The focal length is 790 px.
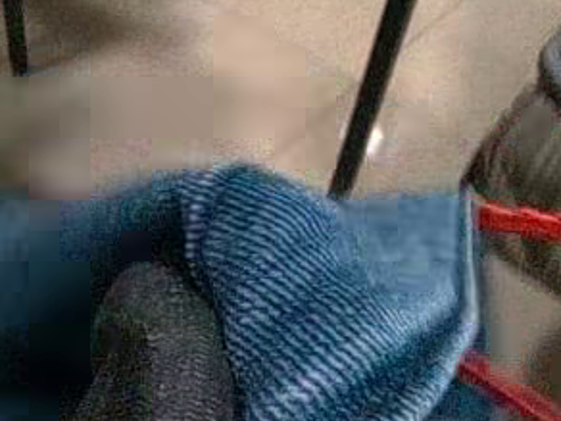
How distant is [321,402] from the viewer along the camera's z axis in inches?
2.53

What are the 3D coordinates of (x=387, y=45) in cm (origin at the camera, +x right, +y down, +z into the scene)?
(10.2, -16.1, 79.3)

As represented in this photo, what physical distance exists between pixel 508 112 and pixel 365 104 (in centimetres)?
18.8

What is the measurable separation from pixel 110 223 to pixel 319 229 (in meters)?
0.030

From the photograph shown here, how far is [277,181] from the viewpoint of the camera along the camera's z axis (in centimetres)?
8.5

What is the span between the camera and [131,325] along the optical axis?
0.240ft

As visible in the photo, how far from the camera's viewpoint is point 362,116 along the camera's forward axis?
0.860m

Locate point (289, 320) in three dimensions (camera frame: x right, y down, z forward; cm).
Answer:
(0.1, 1.0, 7.0)

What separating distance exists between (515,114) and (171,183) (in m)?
0.638

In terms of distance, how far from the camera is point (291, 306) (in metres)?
0.071

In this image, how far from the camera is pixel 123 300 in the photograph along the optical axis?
0.078m

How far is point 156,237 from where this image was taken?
0.091 metres

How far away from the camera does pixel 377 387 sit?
0.222 feet

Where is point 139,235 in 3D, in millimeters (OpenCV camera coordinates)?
(-17, 3, 94)

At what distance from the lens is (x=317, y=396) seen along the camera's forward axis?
0.211 feet
